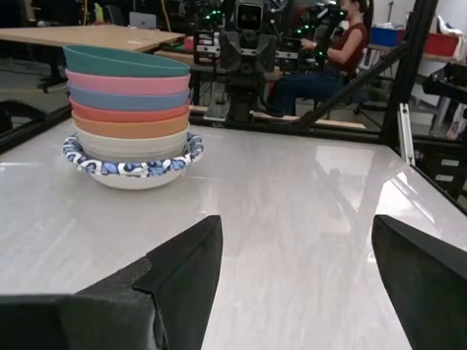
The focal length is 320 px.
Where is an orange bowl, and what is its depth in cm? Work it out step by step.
Position in the image: (159, 128)
Edges: (76, 124), (186, 125)
Apparent size = sqrt((186 - 76)^2 + (125 - 124)^2) = 110 px
Real size: about 14.2 cm
Distance from the camera = focal length * real size / apparent size = 320 * 14.2 / 110 = 41.3 cm
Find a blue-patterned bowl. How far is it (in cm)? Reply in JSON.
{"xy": [145, 175], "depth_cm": 42.5}
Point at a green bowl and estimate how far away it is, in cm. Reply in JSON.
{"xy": [95, 60], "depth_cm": 36.9}
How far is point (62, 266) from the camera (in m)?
0.31
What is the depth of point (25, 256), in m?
0.32
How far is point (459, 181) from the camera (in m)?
0.93
